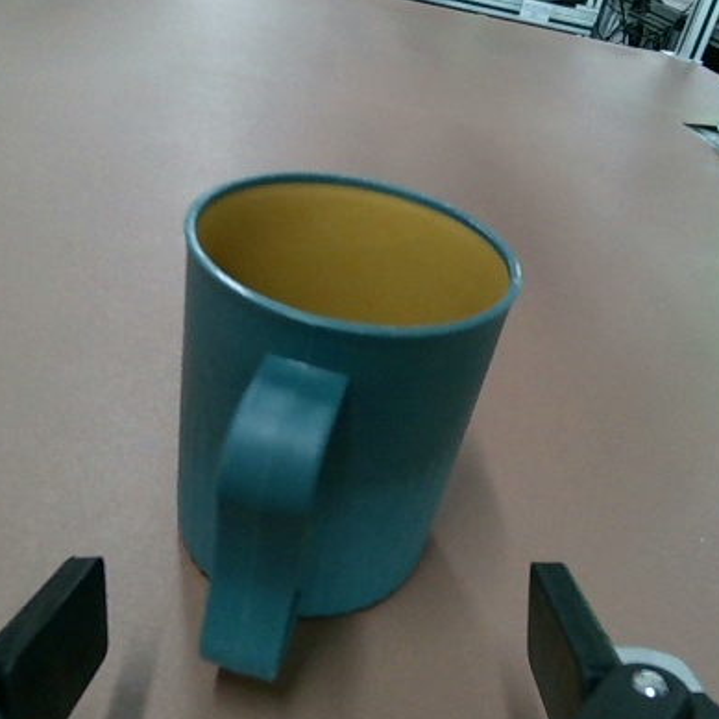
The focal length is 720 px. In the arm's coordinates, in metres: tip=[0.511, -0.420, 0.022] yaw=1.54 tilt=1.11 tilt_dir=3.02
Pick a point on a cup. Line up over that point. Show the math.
Cup: at (350, 300)
Spot straight below the gripper: (303, 654)
Gap right in the picture ~ 0.002 m
Gap up in the picture ~ 0.079 m
Picture right, in the arm's axes = (cos(yaw), sin(yaw)) = (cos(1.54), sin(1.54)) = (0.031, 1.000)
Picture up, in the arm's axes = (-sin(yaw), cos(yaw)) = (-1.000, 0.031)
Move = gap right * picture right + gap up * picture up = 0.002 * (0.031, 1.000) + 0.079 * (-1.000, 0.031) = (-0.079, 0.004) m
New position = tip + move = (0.511, -0.420) + (-0.079, 0.004) = (0.432, -0.416) m
Length of the move = sqrt((-0.079)**2 + 0.004**2) = 0.079 m
Already lined up (within 0.02 m)? 0.079 >= 0.02, so no
